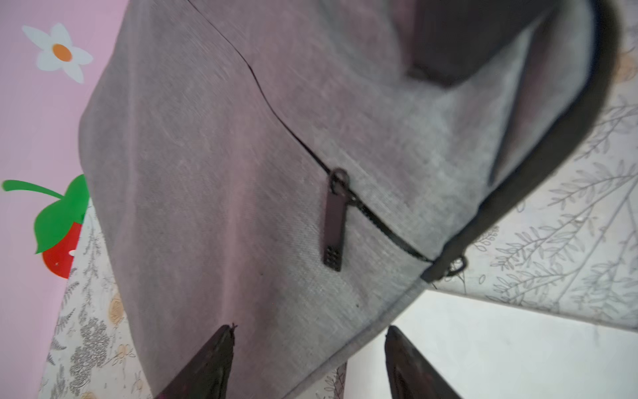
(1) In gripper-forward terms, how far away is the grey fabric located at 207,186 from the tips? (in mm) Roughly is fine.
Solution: approx. 95 mm
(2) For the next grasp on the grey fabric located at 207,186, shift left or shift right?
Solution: left
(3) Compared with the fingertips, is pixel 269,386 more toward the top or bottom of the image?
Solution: bottom
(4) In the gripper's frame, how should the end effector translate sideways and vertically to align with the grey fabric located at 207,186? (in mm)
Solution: left by 81 mm and up by 22 mm
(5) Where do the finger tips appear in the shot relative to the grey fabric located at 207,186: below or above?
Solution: below
